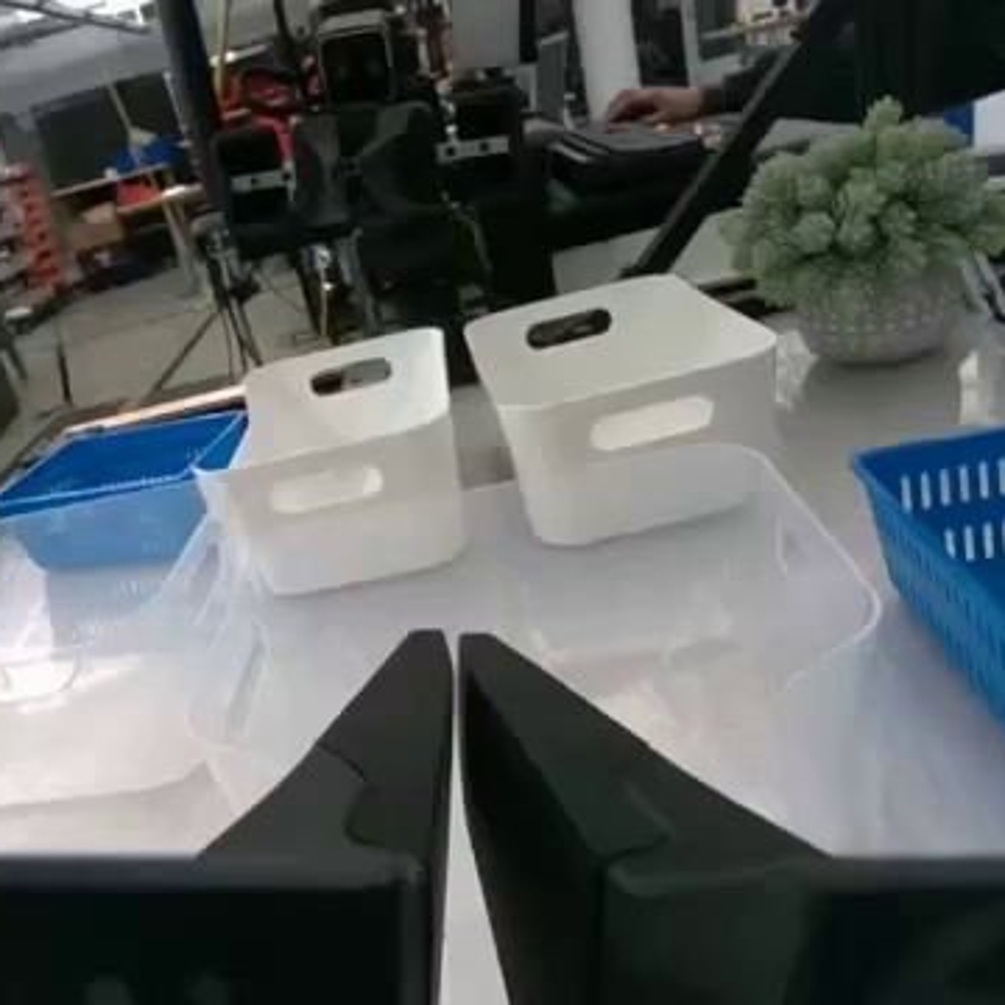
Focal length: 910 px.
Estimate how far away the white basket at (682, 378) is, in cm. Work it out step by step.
True size: about 13.5 cm
Edges: (506, 437), (771, 370)
Apparent size = sqrt((771 - 506)^2 + (437 - 370)^2) = 273 px
Depth = focal length * true size / apparent size = 910 * 13.5 / 273 = 45.0 cm
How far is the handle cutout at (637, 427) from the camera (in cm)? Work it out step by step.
True size: about 6.4 cm
Edges: (589, 439), (714, 408)
Apparent size = sqrt((714 - 589)^2 + (439 - 408)^2) = 129 px
Depth = focal length * true size / apparent size = 910 * 6.4 / 129 = 45.1 cm
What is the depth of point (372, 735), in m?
0.07
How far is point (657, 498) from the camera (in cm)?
47.0
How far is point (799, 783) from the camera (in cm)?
28.8
